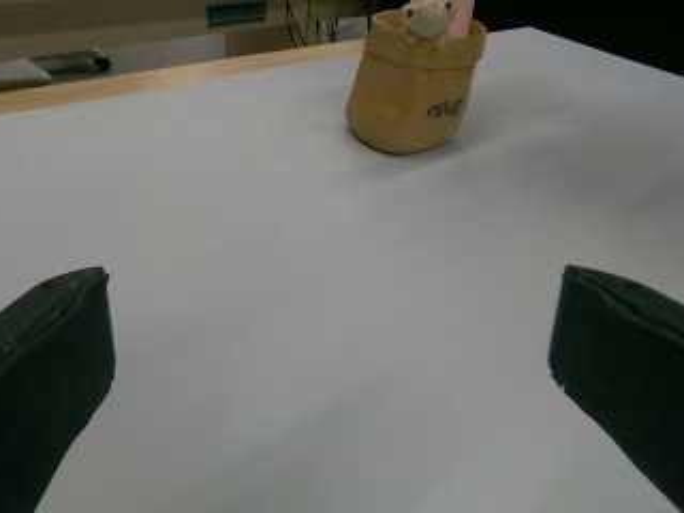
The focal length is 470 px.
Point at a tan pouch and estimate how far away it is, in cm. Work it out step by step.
Pixel: (407, 107)
Edges: (360, 66), (467, 97)
Size in pixels = sqrt((467 - 360)^2 + (97 - 66)^2) = 111 px
Real size: about 7.5 cm
Distance = focal length * real size / size in pixels = 470 * 7.5 / 111 = 31.8 cm
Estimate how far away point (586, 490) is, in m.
0.15
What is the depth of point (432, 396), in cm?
18.0
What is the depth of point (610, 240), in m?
0.26
